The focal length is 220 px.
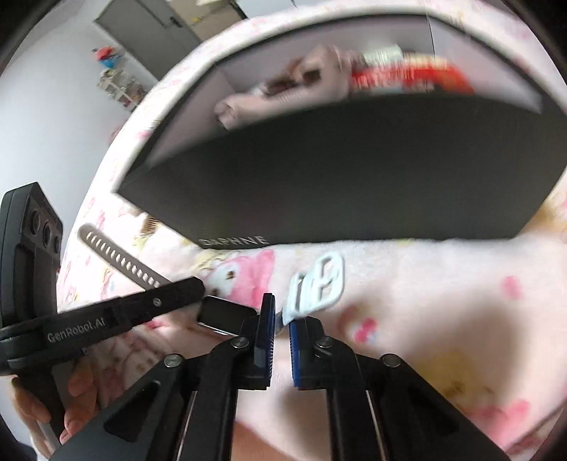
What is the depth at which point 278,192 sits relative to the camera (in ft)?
0.385

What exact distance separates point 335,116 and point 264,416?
0.528 feet

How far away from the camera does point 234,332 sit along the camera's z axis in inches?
5.51

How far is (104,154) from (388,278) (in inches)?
99.27

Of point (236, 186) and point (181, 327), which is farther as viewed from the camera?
point (181, 327)

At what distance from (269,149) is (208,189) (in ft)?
0.171

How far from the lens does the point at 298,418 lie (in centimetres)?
9.6

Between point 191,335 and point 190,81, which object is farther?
point 190,81

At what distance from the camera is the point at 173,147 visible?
7.08 inches

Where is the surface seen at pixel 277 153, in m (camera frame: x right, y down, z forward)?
(-0.002, -0.041, 0.094)

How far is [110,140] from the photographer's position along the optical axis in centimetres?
153.8

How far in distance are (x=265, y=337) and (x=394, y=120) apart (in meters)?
0.100

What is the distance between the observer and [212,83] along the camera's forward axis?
21.9 centimetres

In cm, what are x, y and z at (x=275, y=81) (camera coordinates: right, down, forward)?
(-0.6, -18.0, 19.5)

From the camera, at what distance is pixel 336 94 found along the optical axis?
0.151 meters

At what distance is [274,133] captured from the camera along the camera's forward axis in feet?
0.277

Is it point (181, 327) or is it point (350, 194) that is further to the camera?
point (181, 327)

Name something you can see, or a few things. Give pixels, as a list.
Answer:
- watch (227, 314)
